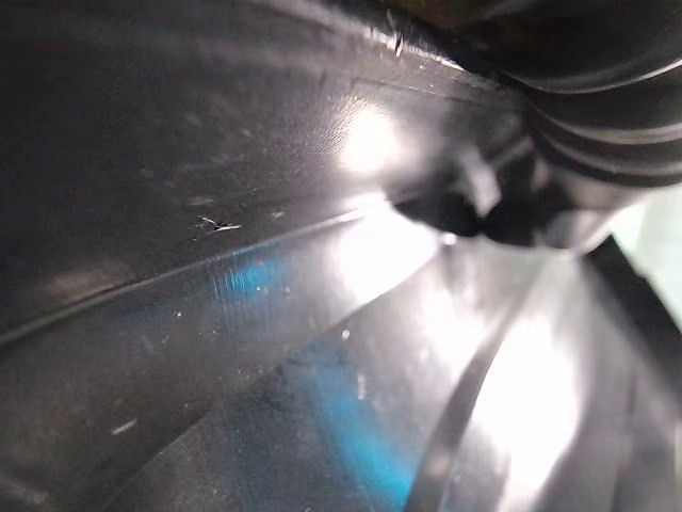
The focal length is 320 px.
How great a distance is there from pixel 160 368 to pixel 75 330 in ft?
0.05

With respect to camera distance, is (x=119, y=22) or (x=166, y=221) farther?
(x=166, y=221)

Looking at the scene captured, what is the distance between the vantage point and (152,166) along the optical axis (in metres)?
0.04

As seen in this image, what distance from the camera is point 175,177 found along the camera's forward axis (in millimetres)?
48

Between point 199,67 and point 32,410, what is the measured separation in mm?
52

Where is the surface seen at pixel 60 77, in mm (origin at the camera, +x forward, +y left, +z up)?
(31, 29, 18)

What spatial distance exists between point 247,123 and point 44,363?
4.7cm

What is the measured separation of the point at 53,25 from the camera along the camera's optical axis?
28 mm

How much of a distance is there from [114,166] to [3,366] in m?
0.03

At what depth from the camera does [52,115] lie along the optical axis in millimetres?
34

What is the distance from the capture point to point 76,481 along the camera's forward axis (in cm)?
4.6

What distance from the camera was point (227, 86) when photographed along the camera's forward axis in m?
0.04

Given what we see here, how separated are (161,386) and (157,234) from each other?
26 millimetres

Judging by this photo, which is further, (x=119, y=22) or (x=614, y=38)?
(x=614, y=38)

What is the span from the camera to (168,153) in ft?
0.14

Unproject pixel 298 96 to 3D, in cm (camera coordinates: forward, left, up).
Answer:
(4.8, 0.8, 2.5)

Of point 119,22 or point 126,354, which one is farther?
point 126,354

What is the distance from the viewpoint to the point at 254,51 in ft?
0.13

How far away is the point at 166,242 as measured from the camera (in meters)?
0.06

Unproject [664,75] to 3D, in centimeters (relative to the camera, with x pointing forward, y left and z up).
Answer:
(10.2, -10.0, 6.0)
